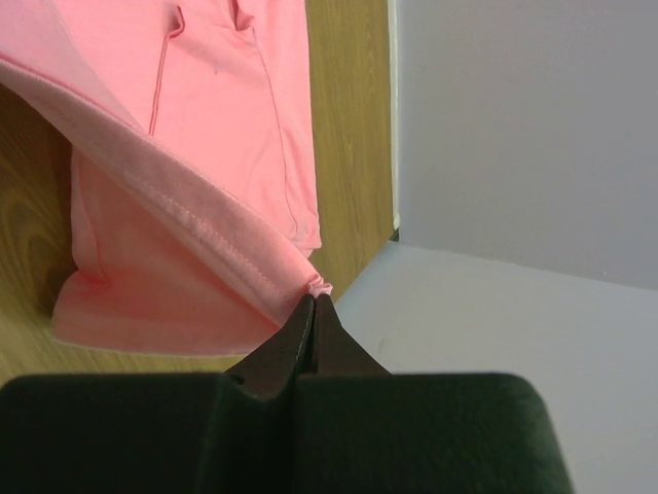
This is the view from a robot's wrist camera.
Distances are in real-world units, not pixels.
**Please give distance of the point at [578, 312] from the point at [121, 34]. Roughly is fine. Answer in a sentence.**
distance from the point at [578, 312] to the point at [121, 34] is roughly 63 cm

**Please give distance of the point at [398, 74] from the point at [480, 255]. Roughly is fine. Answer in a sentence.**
distance from the point at [398, 74] to the point at [480, 255] is roughly 34 cm

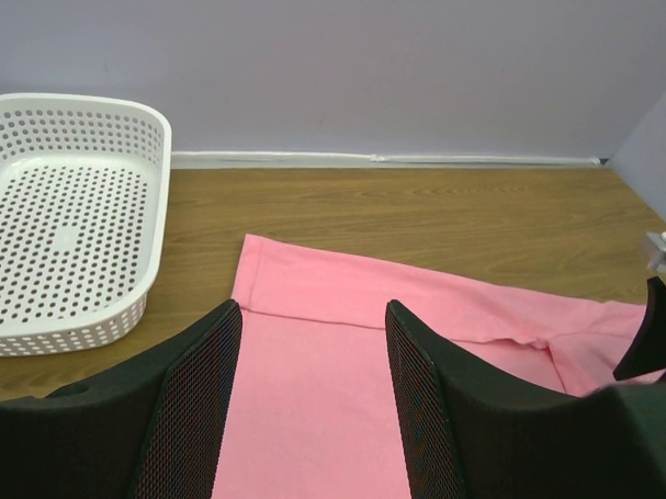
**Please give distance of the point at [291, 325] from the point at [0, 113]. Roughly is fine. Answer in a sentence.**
distance from the point at [291, 325] to the point at [0, 113] is roughly 45 cm

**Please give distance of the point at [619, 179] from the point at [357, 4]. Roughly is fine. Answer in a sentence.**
distance from the point at [619, 179] to the point at [357, 4] is roughly 67 cm

